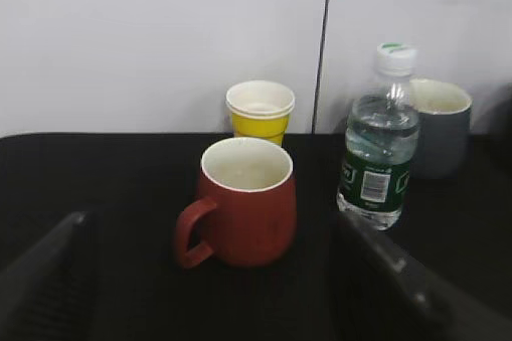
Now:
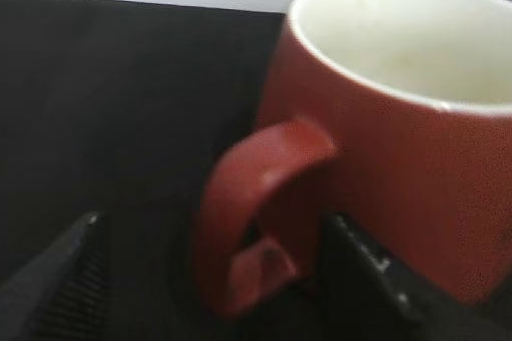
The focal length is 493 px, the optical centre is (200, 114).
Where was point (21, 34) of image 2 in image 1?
[78, 161]
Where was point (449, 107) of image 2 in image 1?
[244, 191]
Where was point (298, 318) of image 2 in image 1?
[217, 270]
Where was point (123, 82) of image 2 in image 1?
[136, 183]
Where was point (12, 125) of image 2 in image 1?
[90, 209]
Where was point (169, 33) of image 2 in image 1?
[155, 152]
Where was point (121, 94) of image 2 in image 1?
[136, 189]
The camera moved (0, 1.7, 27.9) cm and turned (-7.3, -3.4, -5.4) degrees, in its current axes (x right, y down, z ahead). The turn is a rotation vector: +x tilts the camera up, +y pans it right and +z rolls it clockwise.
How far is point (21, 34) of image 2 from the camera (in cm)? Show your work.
Match in image 1: (78, 161)
Lens distortion: small
With the camera's turn undone = (78, 161) rotated by (7.3, 3.4, 5.4) degrees = (108, 88)
Parallax in x = 108 − 21 = 87 px
Pixels from centre = 108 − 200 = -92 px
Depth = (focal length × move right − pixels from centre × move ahead) ÷ parallax = (493 × 0 − (-92) × 27.9) ÷ 87 = (0 − (-2566.8)) ÷ 87 = 2566.8 ÷ 87 = 29.5 cm
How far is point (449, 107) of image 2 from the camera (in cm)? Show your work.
Match in image 1: (244, 191)
Lens distortion: small
With the camera's turn undone = (244, 191) rotated by (7.3, 3.4, 5.4) degrees = (268, 133)
Parallax in x = 268 − 449 = -181 px
Pixels from centre = 268 − 200 = 68 px
Depth = (focal length × move right − pixels from centre × move ahead) ÷ parallax = (493 × 0 − 68 × 27.9) ÷ (-181) = (0 − 1897.2) ÷ (-181) = -1897.2 ÷ (-181) = 10.5 cm
